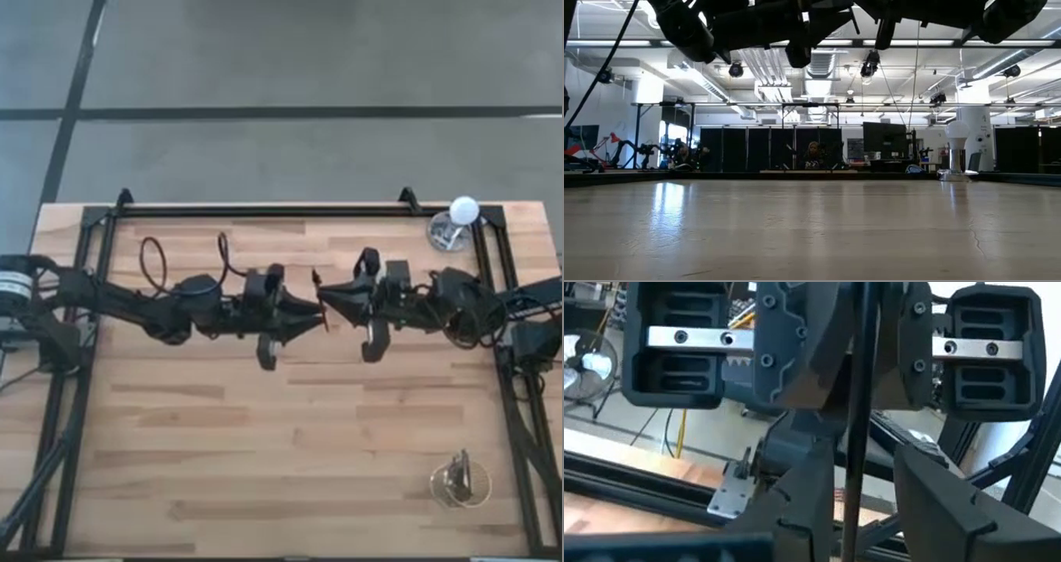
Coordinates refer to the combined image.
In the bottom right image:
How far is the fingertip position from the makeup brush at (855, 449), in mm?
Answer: 6 millimetres from the fingertips.
